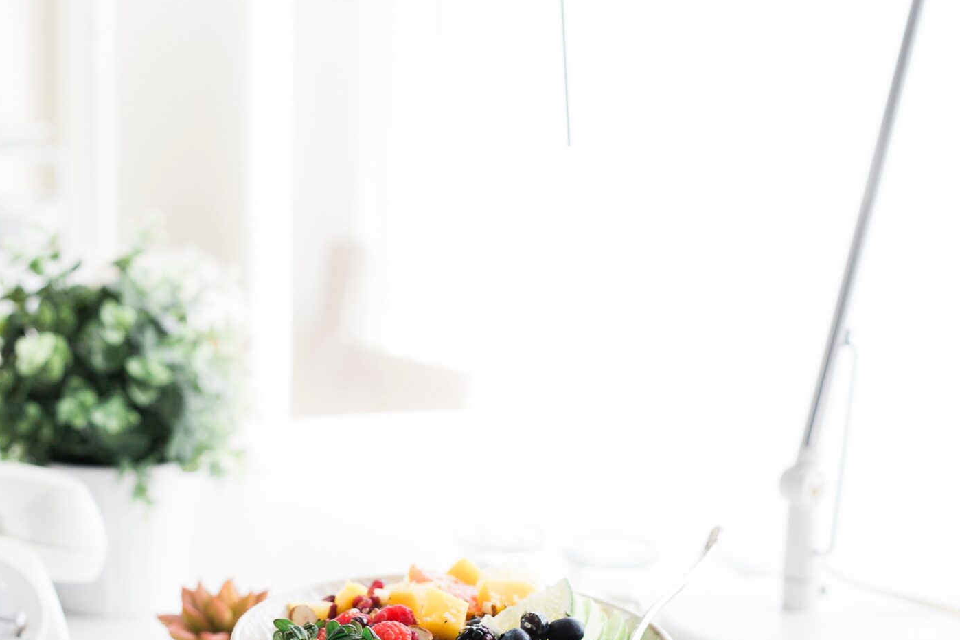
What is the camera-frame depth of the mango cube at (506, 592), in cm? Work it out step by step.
Opposite edges: (476, 586), (536, 590)
Physical size across the line of sight ≈ 3.4 cm
Size in the image = √((536 - 476)² + (590 - 586)²) = 60 px
Focal length ≈ 1640 px
Distance = focal length · physical size / size in the image = 1640 · 3.4 / 60 = 92.9 cm
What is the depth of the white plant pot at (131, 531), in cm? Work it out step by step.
Opposite edges: (115, 468), (115, 614)
Physical size across the line of sight ≈ 11.7 cm
Size in the image = 614 - 468 = 146 px
Distance = focal length · physical size / size in the image = 1640 · 11.7 / 146 = 131.4 cm
